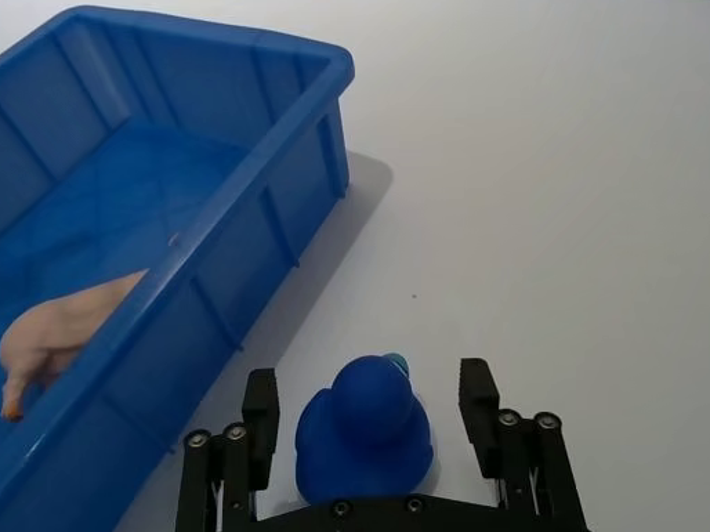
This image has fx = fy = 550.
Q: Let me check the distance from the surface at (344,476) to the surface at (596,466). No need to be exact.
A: about 9 cm
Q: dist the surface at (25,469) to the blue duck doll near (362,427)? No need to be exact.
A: about 9 cm
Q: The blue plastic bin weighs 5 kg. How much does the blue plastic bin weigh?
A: 5 kg
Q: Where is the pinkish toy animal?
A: In the blue bin
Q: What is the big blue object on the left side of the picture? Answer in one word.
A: Bin
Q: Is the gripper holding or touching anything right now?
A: The gripper doesn't appear to be holding anything; its open fingers are on either side of a blue toy duck.
